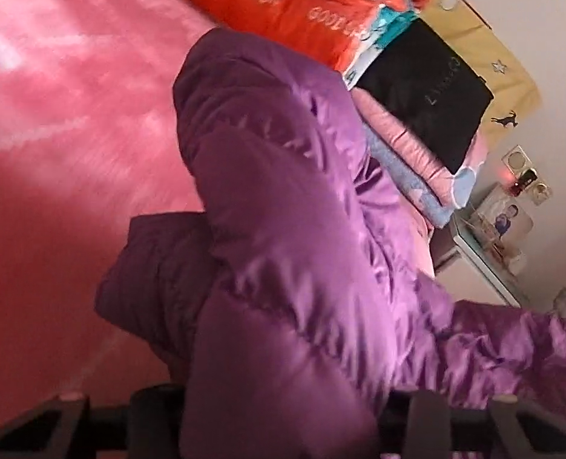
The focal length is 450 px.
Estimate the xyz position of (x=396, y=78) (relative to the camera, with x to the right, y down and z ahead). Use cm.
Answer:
(28.4, -38.6, 109.0)

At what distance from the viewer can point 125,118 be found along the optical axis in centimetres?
47.2

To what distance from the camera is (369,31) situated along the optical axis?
0.988m

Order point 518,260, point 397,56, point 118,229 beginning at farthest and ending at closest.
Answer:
point 518,260 → point 397,56 → point 118,229

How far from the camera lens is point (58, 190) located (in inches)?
12.92

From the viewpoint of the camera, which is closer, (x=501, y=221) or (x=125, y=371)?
(x=125, y=371)

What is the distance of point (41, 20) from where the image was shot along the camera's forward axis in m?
0.476

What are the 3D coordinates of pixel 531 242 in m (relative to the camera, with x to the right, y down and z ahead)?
(0.968, 0.039, 1.588)

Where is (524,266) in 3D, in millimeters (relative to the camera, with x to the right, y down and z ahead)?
(926, 130, 1571)

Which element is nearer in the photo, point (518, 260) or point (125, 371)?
point (125, 371)

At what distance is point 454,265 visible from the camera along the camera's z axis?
1277 mm

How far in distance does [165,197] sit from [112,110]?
127 millimetres

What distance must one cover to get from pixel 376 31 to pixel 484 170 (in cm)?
76.0

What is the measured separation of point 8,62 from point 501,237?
166.2 centimetres

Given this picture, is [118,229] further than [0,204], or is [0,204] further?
[118,229]

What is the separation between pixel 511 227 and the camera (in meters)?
1.579

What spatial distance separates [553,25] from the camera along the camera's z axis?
1.267 m

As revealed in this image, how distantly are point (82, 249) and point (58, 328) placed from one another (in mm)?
74

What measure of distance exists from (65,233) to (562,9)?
5.436 feet

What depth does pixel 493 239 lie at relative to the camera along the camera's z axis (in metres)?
1.590

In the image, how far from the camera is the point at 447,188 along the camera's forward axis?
1.149 meters

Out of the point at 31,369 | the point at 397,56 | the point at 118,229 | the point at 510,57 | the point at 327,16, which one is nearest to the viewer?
the point at 31,369

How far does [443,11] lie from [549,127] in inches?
22.33
